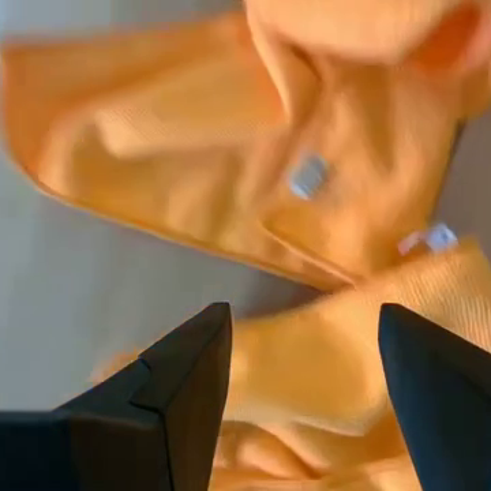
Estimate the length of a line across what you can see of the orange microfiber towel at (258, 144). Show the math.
True size: about 24.0 cm
Edge pixels: (7, 144), (450, 144)
Size in the image = 450 - 7 = 443 px
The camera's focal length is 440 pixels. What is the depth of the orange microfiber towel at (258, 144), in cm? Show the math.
Depth = focal length * true size / size in the image = 440 * 24.0 / 443 = 23.8 cm
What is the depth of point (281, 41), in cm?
22.6
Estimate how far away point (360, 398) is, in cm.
20.9
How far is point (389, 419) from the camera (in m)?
0.216
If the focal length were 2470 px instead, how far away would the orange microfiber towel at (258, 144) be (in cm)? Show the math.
Depth = focal length * true size / size in the image = 2470 * 24.0 / 443 = 133.8 cm
